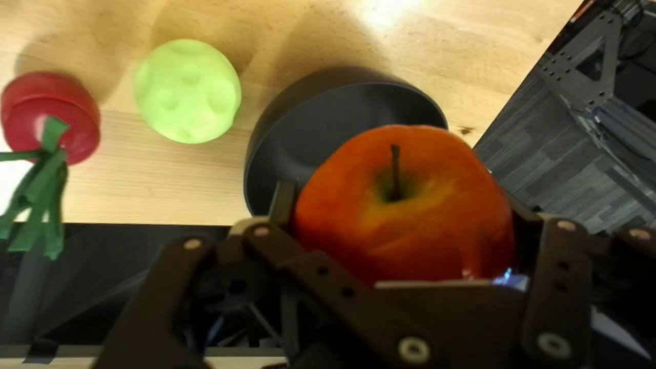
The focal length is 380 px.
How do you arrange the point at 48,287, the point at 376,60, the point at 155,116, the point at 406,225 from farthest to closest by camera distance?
the point at 48,287 → the point at 376,60 → the point at 155,116 → the point at 406,225

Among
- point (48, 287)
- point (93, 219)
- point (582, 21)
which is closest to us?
point (93, 219)

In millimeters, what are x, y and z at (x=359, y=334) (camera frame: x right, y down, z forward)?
(6, 28, 71)

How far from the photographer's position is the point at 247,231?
0.374 feet

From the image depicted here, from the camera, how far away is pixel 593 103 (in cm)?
135.4

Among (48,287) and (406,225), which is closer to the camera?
(406,225)

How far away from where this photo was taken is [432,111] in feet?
0.978

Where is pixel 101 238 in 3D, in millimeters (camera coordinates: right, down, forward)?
(-800, 182, 1324)

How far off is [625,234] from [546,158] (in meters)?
2.250

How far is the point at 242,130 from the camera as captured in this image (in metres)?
0.317

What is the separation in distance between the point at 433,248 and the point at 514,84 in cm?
33.1

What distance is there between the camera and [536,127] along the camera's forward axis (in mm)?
1868

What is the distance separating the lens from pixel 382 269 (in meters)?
0.109

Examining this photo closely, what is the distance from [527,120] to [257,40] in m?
1.849

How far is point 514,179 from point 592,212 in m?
0.885

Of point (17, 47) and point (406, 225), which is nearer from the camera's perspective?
point (406, 225)

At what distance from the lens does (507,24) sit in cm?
32.5

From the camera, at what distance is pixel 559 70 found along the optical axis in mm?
1481

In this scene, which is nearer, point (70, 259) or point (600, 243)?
point (600, 243)

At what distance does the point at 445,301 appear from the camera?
0.290 feet

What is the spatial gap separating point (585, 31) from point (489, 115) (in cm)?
142.1

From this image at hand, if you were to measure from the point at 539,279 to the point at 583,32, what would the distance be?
1760 mm

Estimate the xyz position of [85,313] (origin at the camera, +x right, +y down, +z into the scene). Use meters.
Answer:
(-0.721, 0.377, 1.112)
